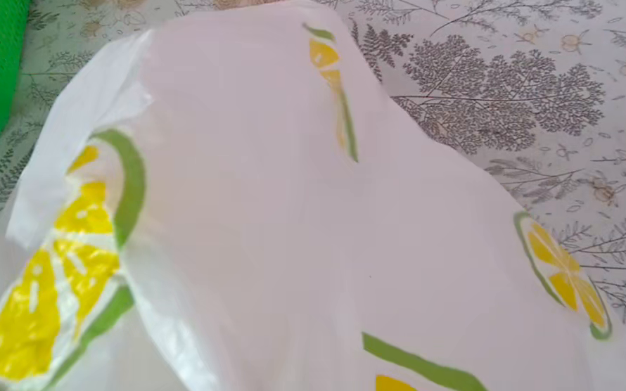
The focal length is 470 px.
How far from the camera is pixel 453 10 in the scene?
405 mm

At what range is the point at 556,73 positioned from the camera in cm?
37.3

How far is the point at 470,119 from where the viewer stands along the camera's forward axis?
367 mm

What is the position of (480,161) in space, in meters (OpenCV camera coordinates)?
(0.120, -0.024, 0.354)

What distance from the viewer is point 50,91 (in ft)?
1.417

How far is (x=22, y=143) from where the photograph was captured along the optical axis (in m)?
0.414

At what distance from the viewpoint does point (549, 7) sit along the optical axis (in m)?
0.394

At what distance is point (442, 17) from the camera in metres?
0.404

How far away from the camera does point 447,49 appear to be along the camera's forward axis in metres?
0.392

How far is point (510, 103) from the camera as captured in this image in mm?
368
